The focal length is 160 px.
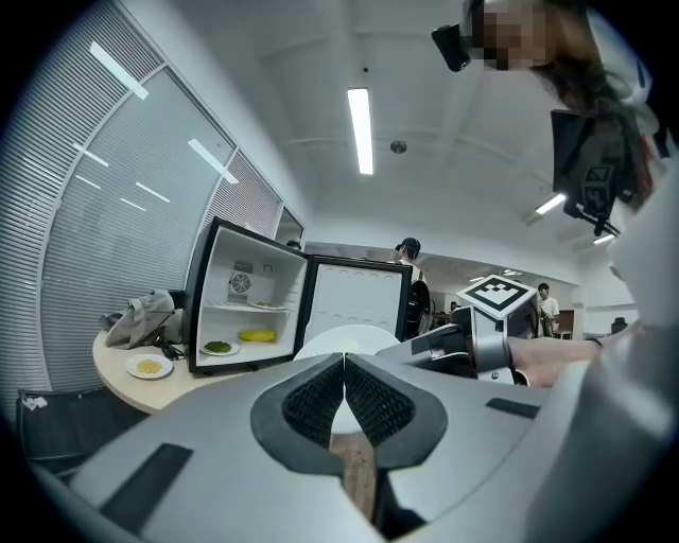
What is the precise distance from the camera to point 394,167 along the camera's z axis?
2.623 m

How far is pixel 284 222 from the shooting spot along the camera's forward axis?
277.5cm

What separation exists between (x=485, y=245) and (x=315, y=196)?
372.6 cm

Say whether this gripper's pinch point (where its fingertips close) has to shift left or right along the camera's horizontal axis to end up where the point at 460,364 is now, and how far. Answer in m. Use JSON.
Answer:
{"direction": "right", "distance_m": 0.100}

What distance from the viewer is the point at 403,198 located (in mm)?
2942

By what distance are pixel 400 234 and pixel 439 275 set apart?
6.530ft

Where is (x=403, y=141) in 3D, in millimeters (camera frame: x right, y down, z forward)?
(738, -1539, 1503)

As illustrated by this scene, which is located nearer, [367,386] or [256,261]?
[367,386]

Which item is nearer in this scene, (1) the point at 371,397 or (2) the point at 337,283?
(1) the point at 371,397

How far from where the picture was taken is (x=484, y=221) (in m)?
2.565

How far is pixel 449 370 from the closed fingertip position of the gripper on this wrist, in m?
0.102

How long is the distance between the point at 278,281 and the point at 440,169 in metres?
3.344

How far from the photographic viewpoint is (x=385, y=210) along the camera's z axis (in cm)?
299.3

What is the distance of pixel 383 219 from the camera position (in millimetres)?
2986

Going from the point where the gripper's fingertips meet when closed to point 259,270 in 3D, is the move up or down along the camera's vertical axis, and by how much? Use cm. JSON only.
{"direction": "up", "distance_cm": 5.9}

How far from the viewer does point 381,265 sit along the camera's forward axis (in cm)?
61.9

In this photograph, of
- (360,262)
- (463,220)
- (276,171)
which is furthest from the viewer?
(463,220)

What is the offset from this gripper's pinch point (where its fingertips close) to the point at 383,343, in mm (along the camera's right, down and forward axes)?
(49, 42, 92)

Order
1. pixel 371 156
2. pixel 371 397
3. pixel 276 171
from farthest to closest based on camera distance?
1. pixel 276 171
2. pixel 371 156
3. pixel 371 397

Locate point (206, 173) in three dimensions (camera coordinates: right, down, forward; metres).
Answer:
(-1.234, -0.909, 1.071)

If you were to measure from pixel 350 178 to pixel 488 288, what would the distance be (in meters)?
3.515

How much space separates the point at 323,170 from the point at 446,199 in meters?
2.582

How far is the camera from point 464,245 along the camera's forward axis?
264.2 cm

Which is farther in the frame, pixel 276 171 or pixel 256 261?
pixel 276 171

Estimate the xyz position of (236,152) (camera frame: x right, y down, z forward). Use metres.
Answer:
(-1.131, -1.299, 1.304)

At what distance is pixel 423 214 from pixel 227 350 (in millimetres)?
3411

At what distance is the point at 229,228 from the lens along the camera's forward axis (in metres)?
0.422
